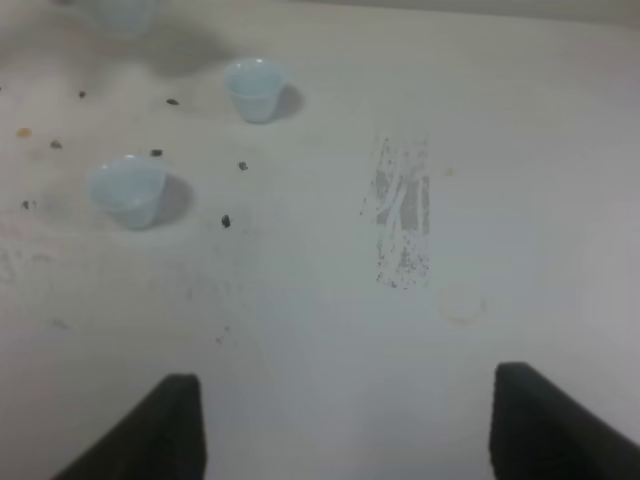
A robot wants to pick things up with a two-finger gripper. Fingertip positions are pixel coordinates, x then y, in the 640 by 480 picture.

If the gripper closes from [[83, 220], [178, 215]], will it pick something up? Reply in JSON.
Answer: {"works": true}

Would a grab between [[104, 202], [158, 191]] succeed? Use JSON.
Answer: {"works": false, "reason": "too_narrow"}

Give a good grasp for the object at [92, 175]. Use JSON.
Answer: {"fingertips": [[75, 203], [184, 190]]}

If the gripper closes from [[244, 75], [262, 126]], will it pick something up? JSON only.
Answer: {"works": true}

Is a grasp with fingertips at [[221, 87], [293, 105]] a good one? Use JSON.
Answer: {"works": true}

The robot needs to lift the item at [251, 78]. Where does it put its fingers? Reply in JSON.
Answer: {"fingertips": [[213, 99], [295, 98]]}

